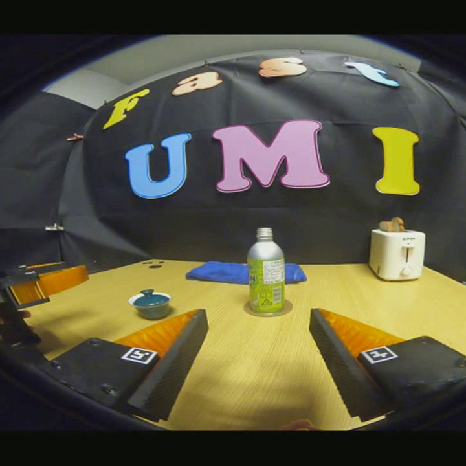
(1) Of two statements, 'the teacup is left of the centre' and 'the teacup is right of the centre', which is false, the first or the second?
Solution: The second.
(2) Measuring horizontal pixel position from the image's left edge, is the white toaster farther from that edge than the bottle near (266,272)?
Solution: Yes.
(3) Is the list [the white toaster, the teacup] already sorted by image x from largest to smallest, with x growing rightward?
Solution: Yes.
